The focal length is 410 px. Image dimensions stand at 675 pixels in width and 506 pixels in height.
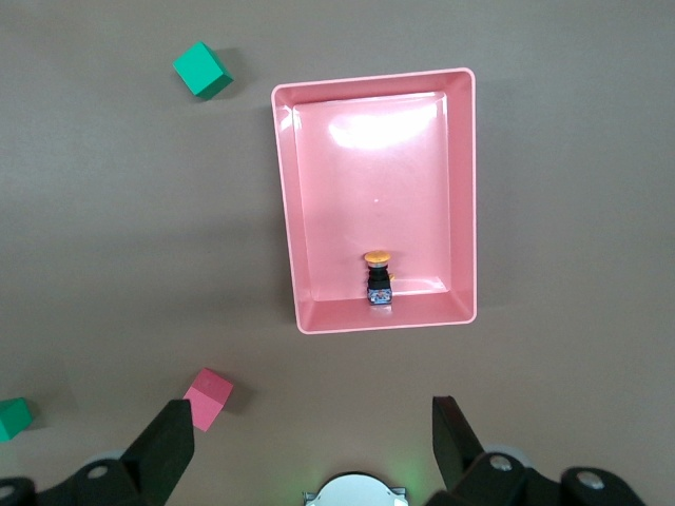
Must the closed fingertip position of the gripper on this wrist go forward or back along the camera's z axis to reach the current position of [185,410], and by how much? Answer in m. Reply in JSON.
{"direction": "back", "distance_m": 0.020}

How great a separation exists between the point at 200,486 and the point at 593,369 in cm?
71.8

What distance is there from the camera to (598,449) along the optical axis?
0.698 m

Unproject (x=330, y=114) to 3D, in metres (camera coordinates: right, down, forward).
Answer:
(-0.013, -0.199, 0.579)

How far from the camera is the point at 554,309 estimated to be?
0.639 m

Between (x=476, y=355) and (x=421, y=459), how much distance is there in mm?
217

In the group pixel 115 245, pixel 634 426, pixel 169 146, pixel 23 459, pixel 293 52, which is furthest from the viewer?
pixel 23 459

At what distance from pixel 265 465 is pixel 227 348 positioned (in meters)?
0.237

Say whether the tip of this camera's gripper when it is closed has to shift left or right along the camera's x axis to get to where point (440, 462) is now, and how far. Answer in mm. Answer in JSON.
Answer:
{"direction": "right", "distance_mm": 45}

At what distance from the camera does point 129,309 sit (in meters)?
0.664

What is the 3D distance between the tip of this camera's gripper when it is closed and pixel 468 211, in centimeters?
42.5

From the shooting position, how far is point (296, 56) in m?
0.563

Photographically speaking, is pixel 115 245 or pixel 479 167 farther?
pixel 115 245

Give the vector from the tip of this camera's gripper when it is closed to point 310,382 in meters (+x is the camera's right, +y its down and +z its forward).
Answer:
(-0.039, 0.155, 0.522)

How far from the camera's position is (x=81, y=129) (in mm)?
596

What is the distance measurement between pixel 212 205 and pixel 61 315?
12.84 inches

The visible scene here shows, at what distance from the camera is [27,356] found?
0.692 meters

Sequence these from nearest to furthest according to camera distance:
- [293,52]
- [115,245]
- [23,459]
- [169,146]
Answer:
[293,52] < [169,146] < [115,245] < [23,459]

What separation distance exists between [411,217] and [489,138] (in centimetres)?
15.6

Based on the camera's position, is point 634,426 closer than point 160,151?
No

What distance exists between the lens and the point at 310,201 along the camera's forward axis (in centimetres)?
61.1

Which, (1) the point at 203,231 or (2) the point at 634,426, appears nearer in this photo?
(1) the point at 203,231

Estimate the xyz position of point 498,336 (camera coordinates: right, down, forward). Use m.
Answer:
(0.254, 0.132, 0.654)

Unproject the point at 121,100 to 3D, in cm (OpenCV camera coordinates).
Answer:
(-31.5, -22.3, 58.5)

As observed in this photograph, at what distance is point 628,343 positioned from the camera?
0.649m

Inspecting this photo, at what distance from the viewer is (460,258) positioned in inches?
22.72

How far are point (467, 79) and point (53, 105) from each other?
58.0 cm
